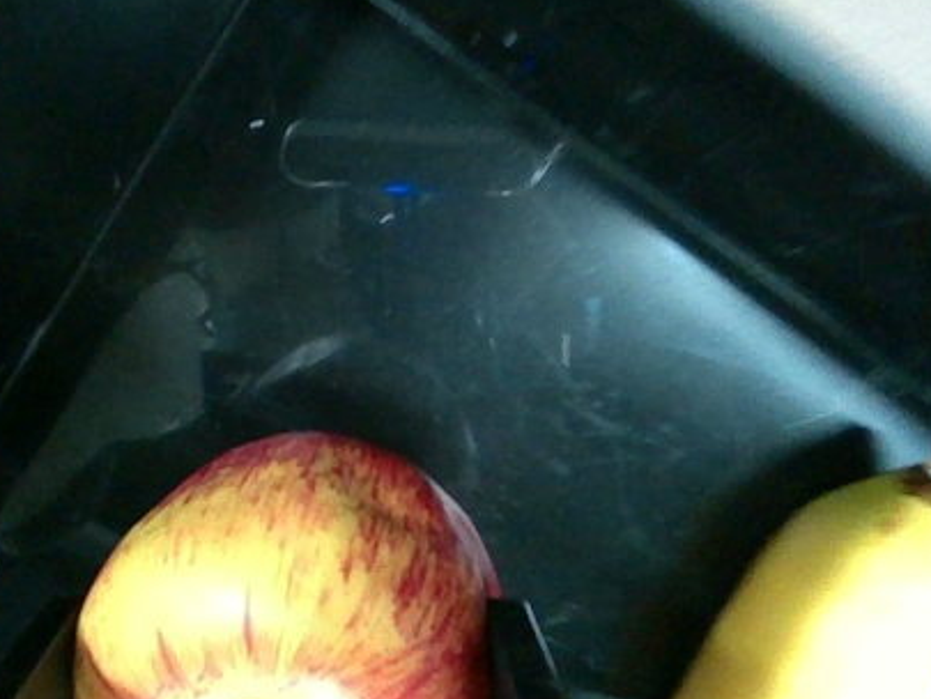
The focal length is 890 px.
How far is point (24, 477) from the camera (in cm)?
21.2
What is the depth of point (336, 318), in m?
0.198
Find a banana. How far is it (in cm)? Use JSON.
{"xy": [842, 647], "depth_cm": 16.5}
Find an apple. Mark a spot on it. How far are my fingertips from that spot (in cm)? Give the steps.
Where the fingertips would meet: pixel (284, 666), depth ~ 16.4 cm
Apple: pixel (283, 677), depth ~ 12.4 cm
Forward = object depth - fingertip depth = 12.4 - 16.4 = -4.0 cm
Right of the fingertips ~ 0.2 cm
Down from the fingertips ~ -1.4 cm
Total distance = sqrt(forward**2 + right**2 + down**2) = sqrt((-4.0)**2 + 0.2**2 + (-1.4)**2) = 4.2 cm
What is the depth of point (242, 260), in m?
0.198
